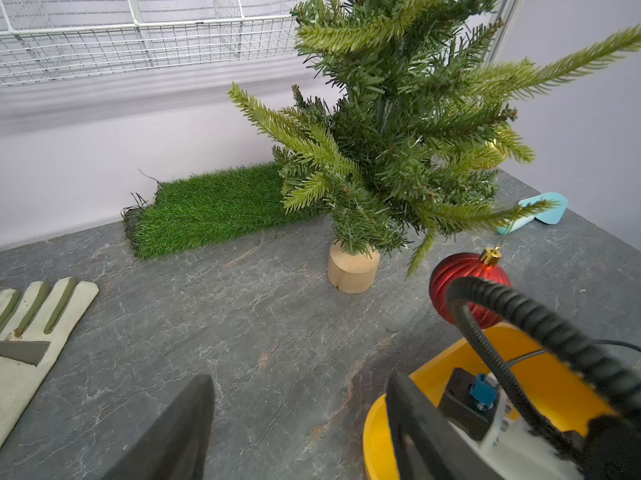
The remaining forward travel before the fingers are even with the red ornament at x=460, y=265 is 12.7 cm.
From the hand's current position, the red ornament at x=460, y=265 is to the right.
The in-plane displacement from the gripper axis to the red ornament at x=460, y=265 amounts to 13.8 cm to the right and 3.3 cm down.
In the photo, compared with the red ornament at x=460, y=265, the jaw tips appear lower.
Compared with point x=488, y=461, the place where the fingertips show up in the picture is higher.
